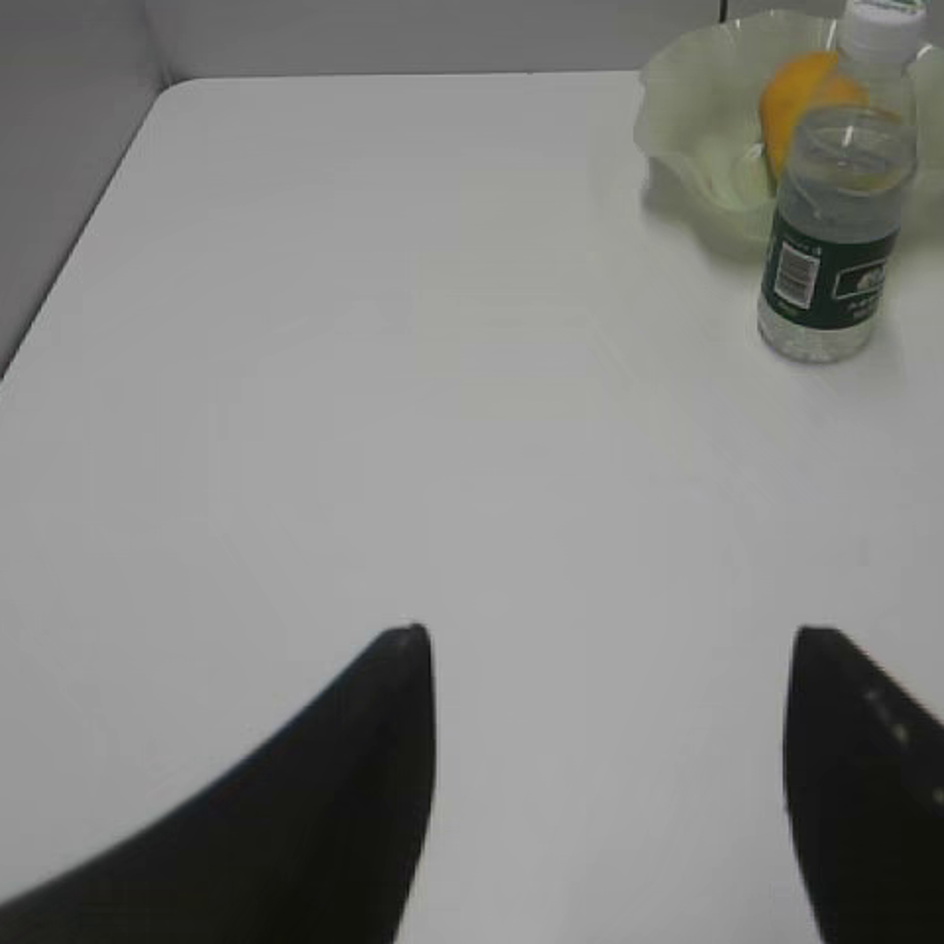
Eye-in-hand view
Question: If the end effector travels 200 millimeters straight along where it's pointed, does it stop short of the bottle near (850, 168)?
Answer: yes

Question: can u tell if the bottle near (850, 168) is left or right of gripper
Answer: right

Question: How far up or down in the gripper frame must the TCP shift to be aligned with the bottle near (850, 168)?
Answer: 35 millimeters up

